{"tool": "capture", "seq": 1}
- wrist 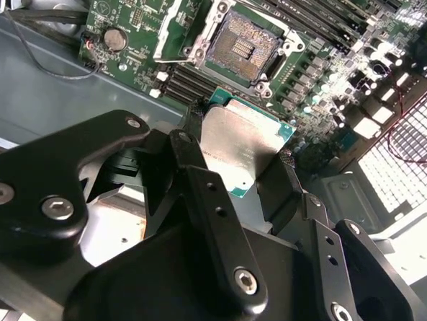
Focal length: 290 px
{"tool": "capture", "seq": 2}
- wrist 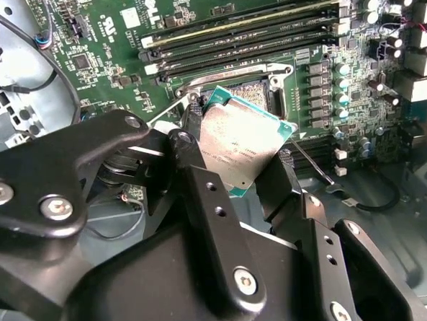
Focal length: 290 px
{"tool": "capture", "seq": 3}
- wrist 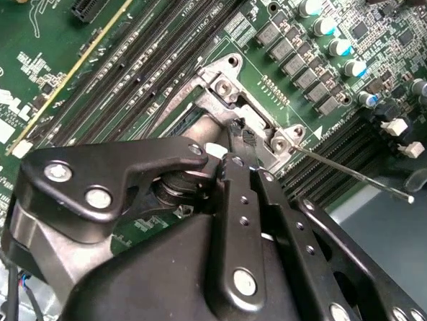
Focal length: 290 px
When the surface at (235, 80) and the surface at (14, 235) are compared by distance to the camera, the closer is the surface at (14, 235).
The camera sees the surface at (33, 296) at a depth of 6.8 inches.
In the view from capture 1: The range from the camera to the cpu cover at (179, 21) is 10.4 inches.
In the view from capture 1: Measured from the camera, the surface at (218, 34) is 10.5 inches away.
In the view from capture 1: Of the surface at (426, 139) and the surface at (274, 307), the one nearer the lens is the surface at (274, 307).
